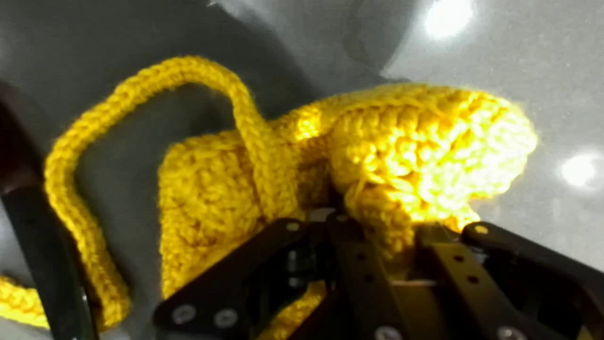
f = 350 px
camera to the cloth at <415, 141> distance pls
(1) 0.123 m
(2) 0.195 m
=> 1
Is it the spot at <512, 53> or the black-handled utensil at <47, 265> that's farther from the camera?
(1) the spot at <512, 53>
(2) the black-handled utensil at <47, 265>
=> 1
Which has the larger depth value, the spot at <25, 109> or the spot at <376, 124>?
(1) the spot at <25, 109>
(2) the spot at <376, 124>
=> 1
